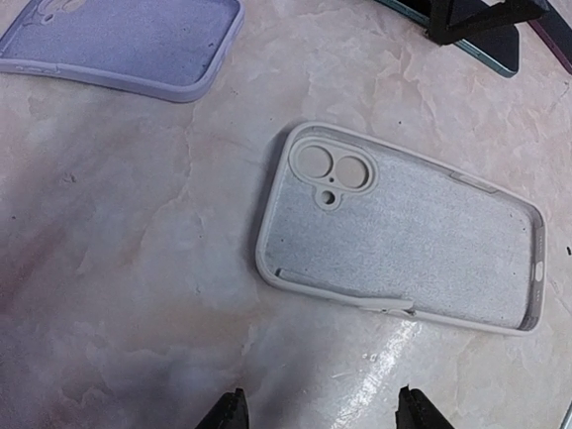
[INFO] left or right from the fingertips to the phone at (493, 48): Right
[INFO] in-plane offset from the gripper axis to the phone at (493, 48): Right 126 millimetres, then up 117 millimetres
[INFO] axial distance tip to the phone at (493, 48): 180 millimetres
